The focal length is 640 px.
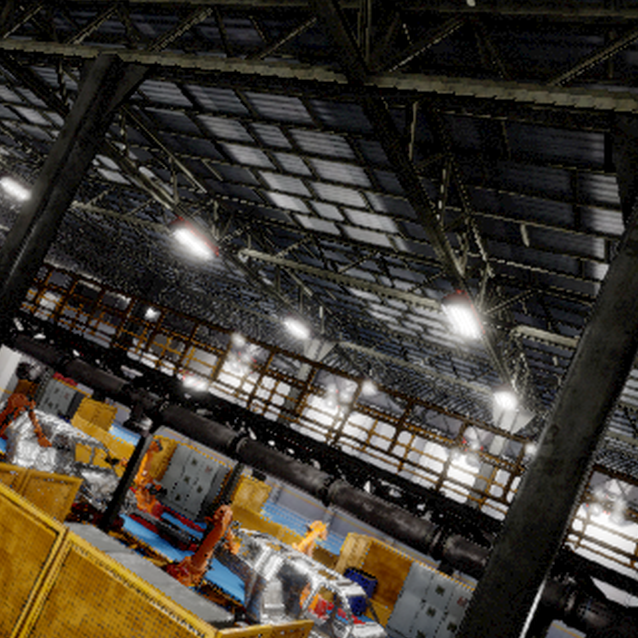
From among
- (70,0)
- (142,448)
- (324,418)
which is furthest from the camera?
(324,418)

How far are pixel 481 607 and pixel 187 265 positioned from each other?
81.1 ft

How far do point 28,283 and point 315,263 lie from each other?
11296 mm

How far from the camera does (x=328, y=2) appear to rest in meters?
6.76

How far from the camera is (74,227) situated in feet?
104

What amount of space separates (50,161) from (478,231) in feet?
24.8

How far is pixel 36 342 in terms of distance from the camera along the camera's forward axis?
47.3 feet

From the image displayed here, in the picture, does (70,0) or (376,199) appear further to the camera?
(376,199)

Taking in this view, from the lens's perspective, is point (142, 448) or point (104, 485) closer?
point (142, 448)

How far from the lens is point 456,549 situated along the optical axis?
9.24 metres

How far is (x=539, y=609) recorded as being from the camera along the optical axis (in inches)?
340

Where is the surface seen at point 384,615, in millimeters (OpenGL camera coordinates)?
(1996, -9126, -18704)

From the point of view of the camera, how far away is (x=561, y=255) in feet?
40.2

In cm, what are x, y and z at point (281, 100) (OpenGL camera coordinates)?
(-67, 365, -1129)

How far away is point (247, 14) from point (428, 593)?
1541 centimetres

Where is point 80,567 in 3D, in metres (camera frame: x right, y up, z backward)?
(-2.33, -2.43, -5.87)

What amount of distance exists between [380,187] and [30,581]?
31.0 ft

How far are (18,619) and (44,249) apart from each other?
17.1ft

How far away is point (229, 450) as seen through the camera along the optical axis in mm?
11381

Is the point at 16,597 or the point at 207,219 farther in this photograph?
the point at 207,219

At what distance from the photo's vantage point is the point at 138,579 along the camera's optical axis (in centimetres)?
554

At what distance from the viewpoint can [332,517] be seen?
37.1 m

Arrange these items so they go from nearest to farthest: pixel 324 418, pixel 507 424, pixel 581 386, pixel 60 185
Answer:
pixel 581 386, pixel 60 185, pixel 507 424, pixel 324 418
